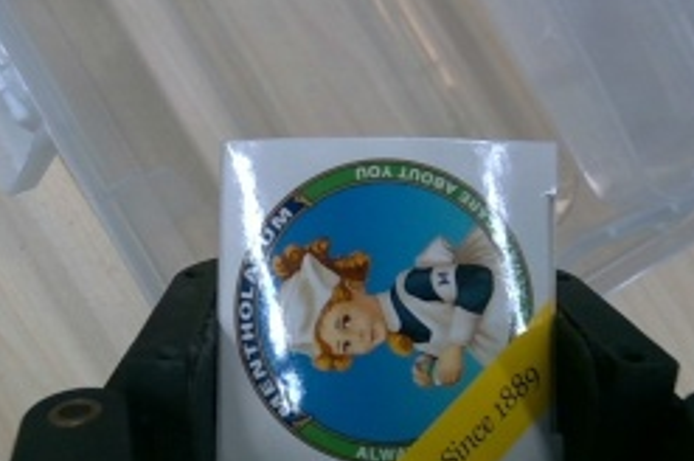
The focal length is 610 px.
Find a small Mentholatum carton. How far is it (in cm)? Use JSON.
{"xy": [383, 296], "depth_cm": 8.3}
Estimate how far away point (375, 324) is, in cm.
8.3
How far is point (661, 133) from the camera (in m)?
0.292
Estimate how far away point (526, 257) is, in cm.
8.3
